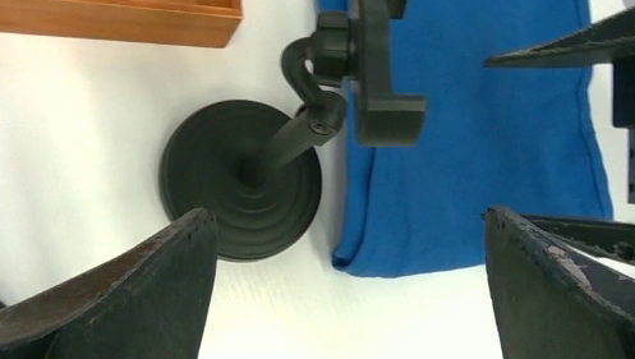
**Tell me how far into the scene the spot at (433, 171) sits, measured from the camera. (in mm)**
Approximately 411 millimetres.

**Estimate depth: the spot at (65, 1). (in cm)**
It's 32.5 centimetres away.

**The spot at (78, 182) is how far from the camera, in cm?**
It's roughly 35.1 centimetres from the lens.

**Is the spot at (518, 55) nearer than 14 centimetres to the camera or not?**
no

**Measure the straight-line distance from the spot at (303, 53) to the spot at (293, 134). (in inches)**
Somewhere around 2.8 inches.

